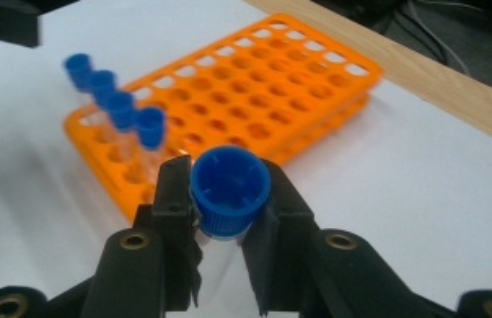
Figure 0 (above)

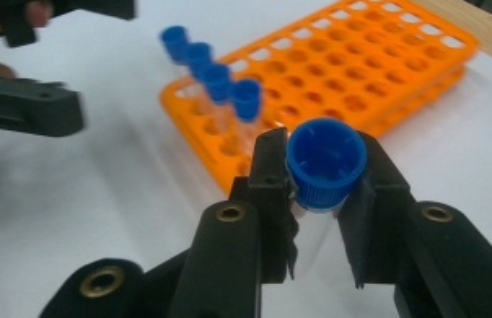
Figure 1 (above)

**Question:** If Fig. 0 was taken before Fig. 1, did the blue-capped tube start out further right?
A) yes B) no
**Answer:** B)

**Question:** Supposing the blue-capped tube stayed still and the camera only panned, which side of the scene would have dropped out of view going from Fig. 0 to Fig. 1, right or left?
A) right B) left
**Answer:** A)

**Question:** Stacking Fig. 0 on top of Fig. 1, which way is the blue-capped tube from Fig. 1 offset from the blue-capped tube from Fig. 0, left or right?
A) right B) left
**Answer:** A)

